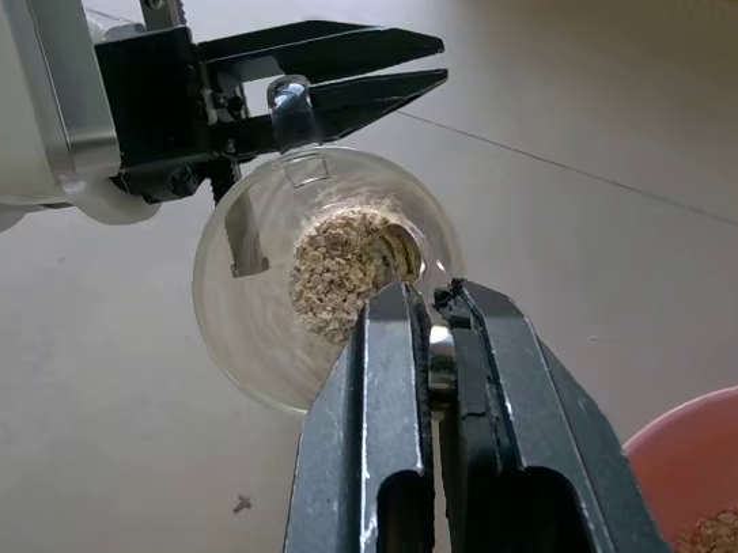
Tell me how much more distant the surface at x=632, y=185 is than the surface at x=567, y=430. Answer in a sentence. The depth offset of the surface at x=632, y=185 relative to the surface at x=567, y=430 is 17.7 cm.
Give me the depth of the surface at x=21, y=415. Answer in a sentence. From the viewpoint of this photo, the surface at x=21, y=415 is 29.1 cm away.
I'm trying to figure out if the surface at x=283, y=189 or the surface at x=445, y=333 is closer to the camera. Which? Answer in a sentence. Comparing the surface at x=283, y=189 and the surface at x=445, y=333, the smaller distance from the camera belongs to the surface at x=445, y=333.
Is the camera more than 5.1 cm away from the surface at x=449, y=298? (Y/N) Y
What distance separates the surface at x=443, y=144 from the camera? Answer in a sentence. The distance between the lens and the surface at x=443, y=144 is 28.2 cm.
